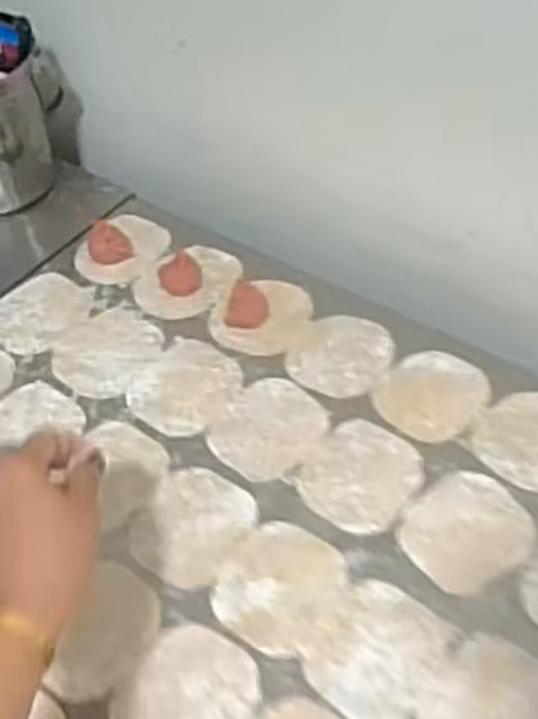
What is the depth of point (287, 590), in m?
0.60
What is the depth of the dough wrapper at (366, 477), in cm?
65.4
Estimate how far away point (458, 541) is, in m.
0.62
